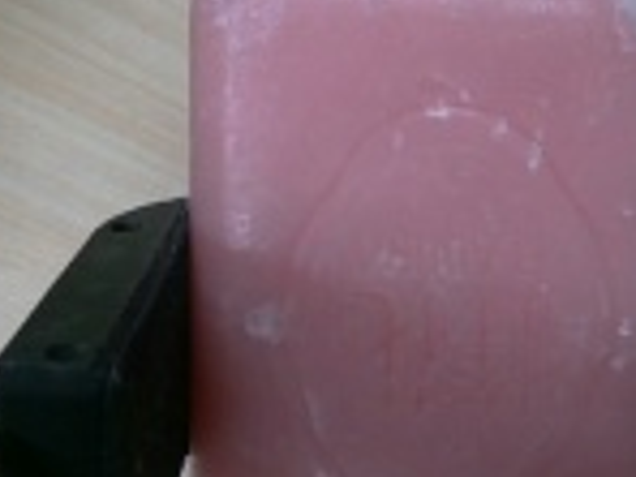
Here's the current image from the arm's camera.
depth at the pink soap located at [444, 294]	85 mm.
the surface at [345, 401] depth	86 mm.
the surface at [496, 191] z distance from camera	83 mm.
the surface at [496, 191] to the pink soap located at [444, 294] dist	10 mm.
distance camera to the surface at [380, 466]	86 mm.
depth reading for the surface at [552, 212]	83 mm.
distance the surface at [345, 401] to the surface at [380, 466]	7 mm.
